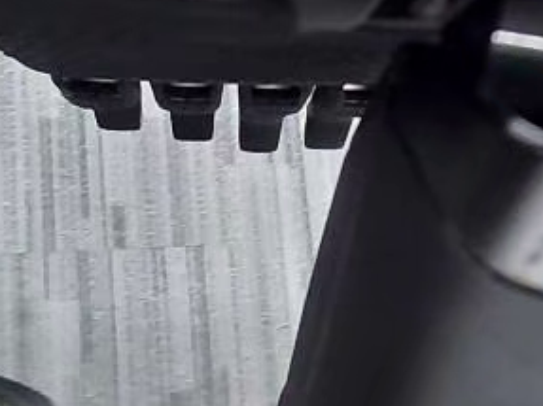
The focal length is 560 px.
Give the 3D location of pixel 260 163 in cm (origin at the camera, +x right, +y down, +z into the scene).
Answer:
(-1.4, -4.5, 64.3)

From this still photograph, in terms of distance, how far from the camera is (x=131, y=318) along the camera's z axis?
56.6 cm

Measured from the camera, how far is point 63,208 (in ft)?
1.841

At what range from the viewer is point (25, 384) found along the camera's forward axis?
523mm

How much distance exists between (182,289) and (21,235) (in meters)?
0.170

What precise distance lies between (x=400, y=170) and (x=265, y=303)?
575mm

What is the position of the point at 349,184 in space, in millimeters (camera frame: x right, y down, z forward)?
(9, -2, 67)

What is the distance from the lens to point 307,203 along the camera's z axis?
2.151ft

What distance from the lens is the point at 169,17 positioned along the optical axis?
0.059 meters

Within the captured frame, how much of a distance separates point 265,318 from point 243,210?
0.398 ft

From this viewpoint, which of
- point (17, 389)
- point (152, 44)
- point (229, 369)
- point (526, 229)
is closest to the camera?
point (526, 229)

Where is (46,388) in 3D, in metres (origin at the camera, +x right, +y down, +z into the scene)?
(-0.217, 0.179, 0.529)

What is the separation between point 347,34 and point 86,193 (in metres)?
0.548

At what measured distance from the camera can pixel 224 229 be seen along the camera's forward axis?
0.616 m

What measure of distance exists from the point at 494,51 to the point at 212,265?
0.567 m

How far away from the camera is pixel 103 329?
55.5 centimetres

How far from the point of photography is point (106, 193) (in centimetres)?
57.8

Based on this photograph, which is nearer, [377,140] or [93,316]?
[377,140]

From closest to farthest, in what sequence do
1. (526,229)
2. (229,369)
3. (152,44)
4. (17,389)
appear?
(526,229) → (152,44) → (17,389) → (229,369)

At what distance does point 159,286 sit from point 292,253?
154mm

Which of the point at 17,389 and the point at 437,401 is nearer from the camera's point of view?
the point at 437,401

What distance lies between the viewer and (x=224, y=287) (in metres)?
0.605
